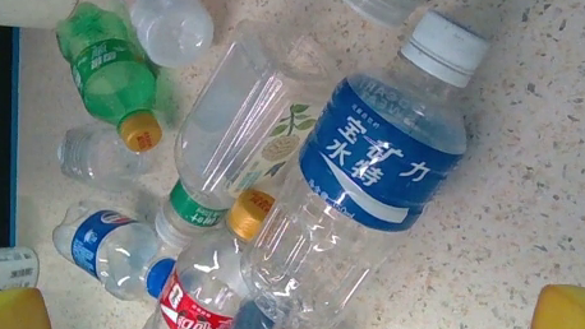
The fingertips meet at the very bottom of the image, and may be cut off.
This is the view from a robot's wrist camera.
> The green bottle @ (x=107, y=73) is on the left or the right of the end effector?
Left.
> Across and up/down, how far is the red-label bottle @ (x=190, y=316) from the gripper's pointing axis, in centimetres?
Left 5.5 cm and down 15.7 cm.
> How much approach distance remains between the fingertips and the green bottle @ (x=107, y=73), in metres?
About 0.309 m.
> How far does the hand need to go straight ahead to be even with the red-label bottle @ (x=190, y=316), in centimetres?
About 14.6 cm.
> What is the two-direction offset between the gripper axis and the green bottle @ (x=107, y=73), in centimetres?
Left 14.2 cm and down 6.4 cm.
